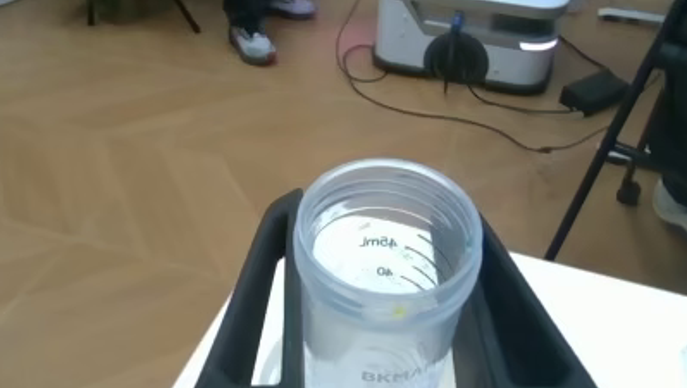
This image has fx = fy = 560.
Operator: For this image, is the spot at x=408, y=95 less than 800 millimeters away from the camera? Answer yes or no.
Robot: No.
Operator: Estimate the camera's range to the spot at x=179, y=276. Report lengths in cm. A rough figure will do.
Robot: 122 centimeters.
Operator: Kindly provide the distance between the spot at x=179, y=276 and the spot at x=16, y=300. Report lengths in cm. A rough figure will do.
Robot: 35 centimeters.
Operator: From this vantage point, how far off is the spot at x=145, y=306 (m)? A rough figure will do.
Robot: 1.16 meters.
